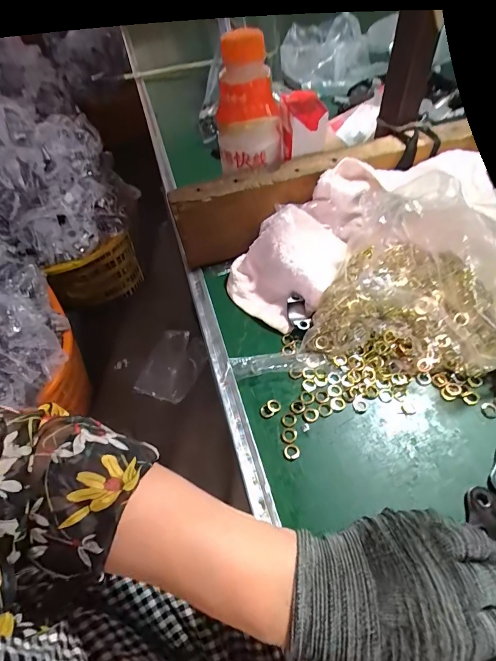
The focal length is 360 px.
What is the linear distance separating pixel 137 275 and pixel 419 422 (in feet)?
4.389

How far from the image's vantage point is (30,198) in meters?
1.124

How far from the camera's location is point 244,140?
372mm

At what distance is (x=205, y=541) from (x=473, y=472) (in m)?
0.209

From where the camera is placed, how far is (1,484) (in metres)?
0.199

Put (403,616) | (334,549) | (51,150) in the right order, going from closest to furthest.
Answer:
(403,616)
(334,549)
(51,150)

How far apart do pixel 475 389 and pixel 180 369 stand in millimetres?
968

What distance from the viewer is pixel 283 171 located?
0.377 meters

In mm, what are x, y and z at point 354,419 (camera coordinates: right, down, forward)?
(92, 77, 311)

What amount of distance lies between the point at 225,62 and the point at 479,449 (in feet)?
1.323

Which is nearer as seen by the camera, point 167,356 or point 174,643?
point 174,643

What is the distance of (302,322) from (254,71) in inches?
10.42

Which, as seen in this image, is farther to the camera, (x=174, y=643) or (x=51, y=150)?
(x=51, y=150)

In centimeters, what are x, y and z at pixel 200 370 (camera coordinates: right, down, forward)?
(-15.1, 12.6, 114.5)

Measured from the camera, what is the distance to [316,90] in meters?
0.651

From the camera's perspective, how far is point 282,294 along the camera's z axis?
380mm

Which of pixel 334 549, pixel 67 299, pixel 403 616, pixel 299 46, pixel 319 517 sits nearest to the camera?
pixel 403 616

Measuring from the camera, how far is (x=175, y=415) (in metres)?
1.117

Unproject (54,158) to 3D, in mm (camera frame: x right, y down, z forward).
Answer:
(-611, -542, 1139)

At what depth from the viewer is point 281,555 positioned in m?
0.224

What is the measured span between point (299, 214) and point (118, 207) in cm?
106.8

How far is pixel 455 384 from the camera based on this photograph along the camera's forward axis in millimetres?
321

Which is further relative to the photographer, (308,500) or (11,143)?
(11,143)
